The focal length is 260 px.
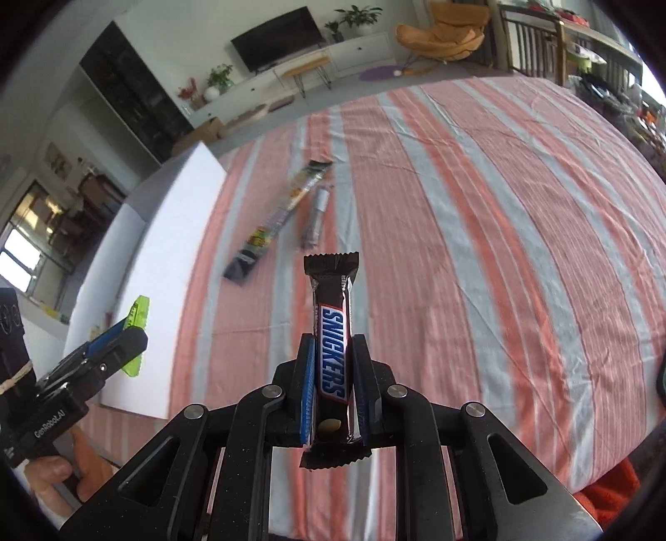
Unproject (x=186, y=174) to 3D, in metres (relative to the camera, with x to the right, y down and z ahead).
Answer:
(-0.250, -0.175, 0.373)

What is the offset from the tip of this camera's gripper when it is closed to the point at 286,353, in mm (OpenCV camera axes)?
(-43, 39, 109)

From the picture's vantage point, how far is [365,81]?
1.795 m

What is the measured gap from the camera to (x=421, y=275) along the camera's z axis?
0.228 metres

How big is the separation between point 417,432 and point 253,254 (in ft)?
0.932

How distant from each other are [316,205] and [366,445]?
0.279 metres

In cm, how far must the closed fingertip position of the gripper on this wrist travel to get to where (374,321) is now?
10.2

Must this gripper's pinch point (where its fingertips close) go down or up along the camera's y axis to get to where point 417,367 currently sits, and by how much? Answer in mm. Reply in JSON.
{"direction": "down", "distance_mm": 37}

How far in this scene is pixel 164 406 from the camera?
0.806ft

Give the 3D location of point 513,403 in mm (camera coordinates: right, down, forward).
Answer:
(142, 99, 142)

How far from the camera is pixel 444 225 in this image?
245 millimetres

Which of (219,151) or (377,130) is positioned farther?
(219,151)

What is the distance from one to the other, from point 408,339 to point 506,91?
56.0 cm

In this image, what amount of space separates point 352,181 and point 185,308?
0.298 meters

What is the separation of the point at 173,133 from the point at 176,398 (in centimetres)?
340.6

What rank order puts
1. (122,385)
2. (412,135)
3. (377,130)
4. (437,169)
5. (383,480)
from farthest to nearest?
(377,130)
(412,135)
(437,169)
(122,385)
(383,480)

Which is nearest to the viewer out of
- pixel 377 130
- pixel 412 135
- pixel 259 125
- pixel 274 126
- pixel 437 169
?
pixel 437 169

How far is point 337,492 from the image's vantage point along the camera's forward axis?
0.504 feet

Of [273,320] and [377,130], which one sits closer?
[273,320]

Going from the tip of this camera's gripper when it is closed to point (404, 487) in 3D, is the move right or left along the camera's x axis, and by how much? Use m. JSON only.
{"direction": "right", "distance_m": 0.017}

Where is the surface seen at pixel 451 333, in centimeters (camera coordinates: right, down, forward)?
(10.1, 4.8, 19.2)

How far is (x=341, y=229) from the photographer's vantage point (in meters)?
0.294

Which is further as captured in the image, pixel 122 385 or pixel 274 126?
pixel 274 126

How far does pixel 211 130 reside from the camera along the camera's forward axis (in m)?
2.228

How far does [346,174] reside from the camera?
1.130 ft

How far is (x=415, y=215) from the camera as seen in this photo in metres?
0.266

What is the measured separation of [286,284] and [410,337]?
14.5 cm
